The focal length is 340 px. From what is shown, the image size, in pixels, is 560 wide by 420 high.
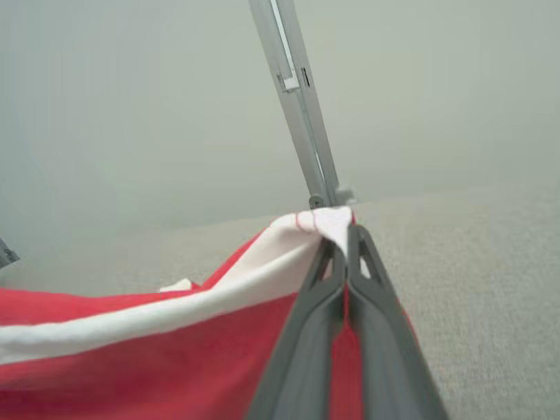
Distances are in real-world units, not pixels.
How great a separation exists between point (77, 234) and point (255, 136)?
24.36 inches

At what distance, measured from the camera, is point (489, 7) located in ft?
1.687

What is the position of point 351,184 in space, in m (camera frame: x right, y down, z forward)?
(0.162, -0.057, 0.752)

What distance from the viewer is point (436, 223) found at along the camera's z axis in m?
0.321

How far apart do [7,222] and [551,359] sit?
51.19 inches

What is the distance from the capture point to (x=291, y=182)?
2.559 feet

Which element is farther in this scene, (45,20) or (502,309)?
(45,20)

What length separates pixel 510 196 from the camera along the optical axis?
324 mm

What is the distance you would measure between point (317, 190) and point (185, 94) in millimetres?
341

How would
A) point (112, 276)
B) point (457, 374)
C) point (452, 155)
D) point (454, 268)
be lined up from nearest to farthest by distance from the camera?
point (457, 374) → point (454, 268) → point (112, 276) → point (452, 155)

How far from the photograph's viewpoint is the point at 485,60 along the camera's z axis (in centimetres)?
55.2

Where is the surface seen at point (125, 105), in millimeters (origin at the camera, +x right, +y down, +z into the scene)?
(-327, -226, 783)

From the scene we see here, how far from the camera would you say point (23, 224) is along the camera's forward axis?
1.063 metres

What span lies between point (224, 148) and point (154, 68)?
20.5cm

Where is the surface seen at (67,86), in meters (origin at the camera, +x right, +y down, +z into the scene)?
(-0.453, -0.266, 0.795)

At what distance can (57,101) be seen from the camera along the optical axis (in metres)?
0.821

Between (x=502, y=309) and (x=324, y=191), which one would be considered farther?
(x=324, y=191)

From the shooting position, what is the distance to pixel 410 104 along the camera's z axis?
0.626 metres

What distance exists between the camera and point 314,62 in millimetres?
640

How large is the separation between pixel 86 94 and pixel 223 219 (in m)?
0.397

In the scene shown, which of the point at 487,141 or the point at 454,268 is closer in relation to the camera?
the point at 454,268

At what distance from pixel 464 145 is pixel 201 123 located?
552 mm

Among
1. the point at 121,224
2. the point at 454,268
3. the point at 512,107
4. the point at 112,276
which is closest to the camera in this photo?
the point at 454,268
